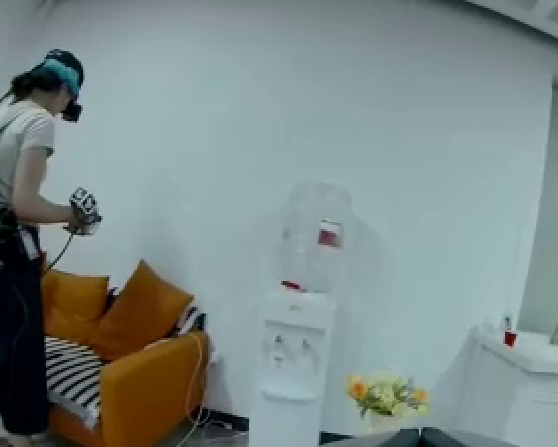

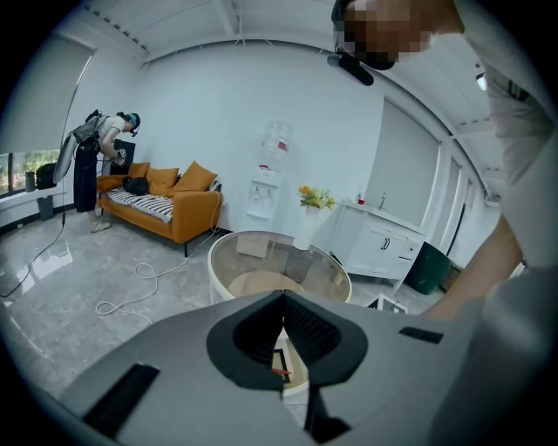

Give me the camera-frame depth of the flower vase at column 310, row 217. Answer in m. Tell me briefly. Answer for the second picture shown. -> I'd say 0.65 metres.
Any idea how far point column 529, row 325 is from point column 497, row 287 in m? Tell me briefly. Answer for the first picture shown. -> 0.35 metres
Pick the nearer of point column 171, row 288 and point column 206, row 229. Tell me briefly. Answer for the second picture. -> point column 171, row 288
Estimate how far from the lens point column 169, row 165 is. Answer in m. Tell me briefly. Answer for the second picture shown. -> Its depth is about 1.30 metres.
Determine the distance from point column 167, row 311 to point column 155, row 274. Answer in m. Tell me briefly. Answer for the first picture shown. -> Best guess: 0.23 metres.
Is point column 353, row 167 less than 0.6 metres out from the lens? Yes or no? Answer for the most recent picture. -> no
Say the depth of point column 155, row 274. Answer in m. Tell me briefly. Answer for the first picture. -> That's 1.63 metres.
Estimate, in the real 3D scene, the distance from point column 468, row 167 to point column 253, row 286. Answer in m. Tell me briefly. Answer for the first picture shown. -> It's about 1.23 metres.
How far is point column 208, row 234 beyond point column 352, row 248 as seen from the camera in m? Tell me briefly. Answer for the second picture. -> About 0.37 metres further away.
